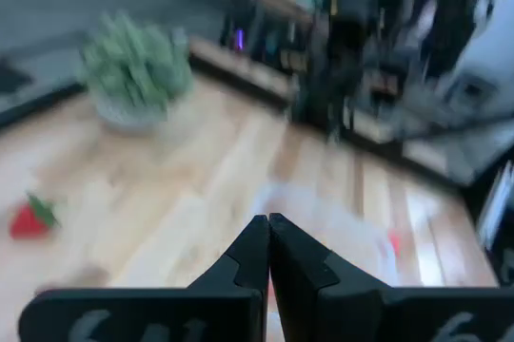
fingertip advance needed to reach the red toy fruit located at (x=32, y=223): 15.3 centimeters.
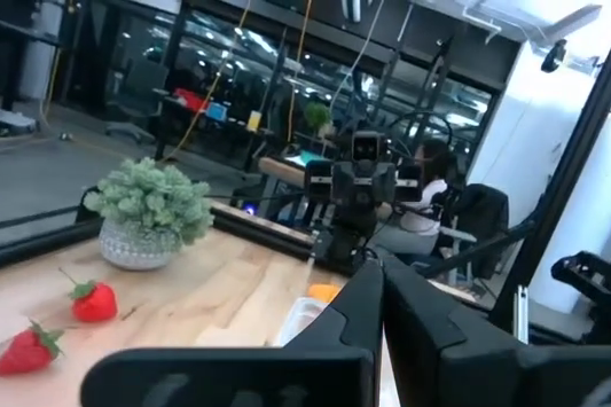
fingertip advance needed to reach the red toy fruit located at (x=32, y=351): 13.7 centimeters.
